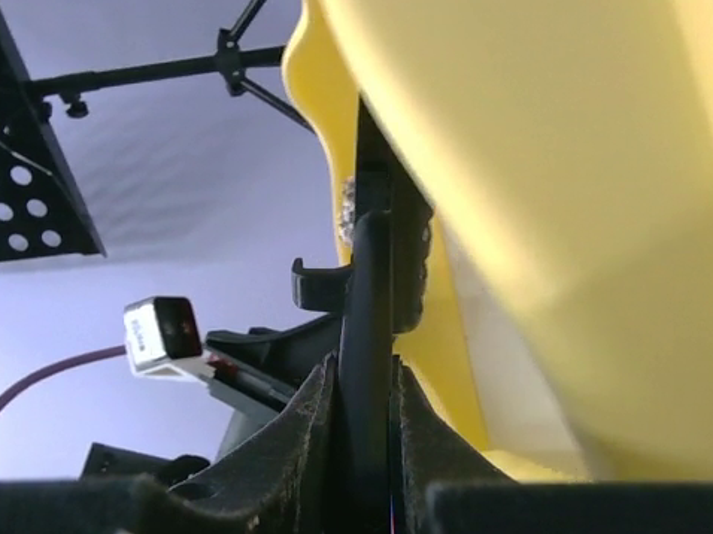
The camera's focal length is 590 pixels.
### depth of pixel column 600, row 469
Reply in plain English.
Relative to the camera, pixel column 600, row 469 sits at a depth of 0.100 meters.

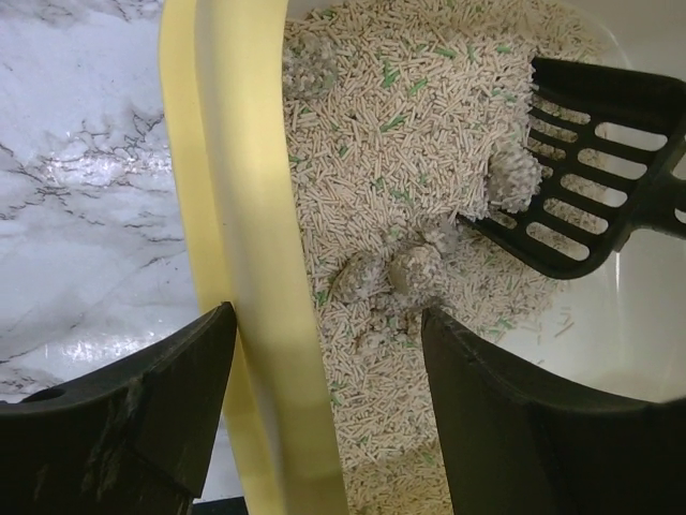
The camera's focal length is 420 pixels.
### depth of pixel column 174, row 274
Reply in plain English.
Relative to the camera, pixel column 174, row 274 sits at a depth of 0.227 meters.

